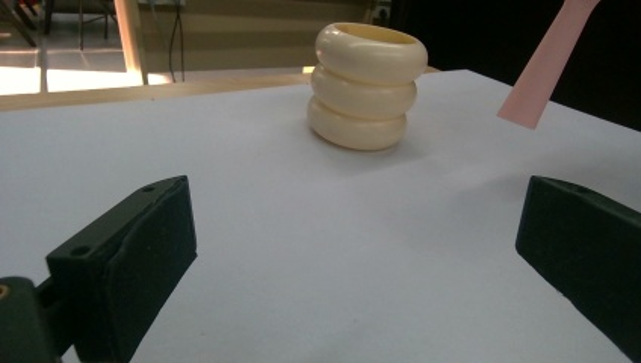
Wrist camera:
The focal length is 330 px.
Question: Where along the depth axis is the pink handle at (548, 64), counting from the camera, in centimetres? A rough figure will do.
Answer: It's roughly 24 centimetres from the lens.

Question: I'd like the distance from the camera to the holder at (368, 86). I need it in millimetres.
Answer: 279 millimetres or so.

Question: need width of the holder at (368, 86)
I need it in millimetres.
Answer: Around 95 millimetres, I'd say.

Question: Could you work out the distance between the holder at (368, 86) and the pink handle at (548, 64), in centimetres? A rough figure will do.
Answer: Straight line: 13 centimetres.

